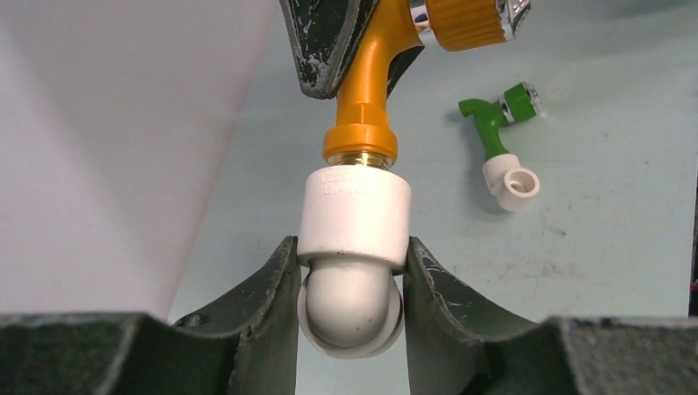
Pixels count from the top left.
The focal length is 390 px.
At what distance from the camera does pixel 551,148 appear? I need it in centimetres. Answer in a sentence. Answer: Along the camera's viewing axis, pixel 551,148 is 39.7cm out.
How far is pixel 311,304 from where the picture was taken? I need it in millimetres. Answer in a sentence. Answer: From the lens, pixel 311,304 is about 117mm away.
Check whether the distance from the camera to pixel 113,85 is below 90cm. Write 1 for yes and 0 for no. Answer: 1
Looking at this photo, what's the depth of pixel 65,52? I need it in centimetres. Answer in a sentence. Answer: Pixel 65,52 appears at a camera distance of 58.5cm.
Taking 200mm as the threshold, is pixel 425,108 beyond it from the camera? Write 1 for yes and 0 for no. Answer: 1
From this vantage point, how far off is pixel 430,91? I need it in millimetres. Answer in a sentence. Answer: Pixel 430,91 is at a depth of 515mm.
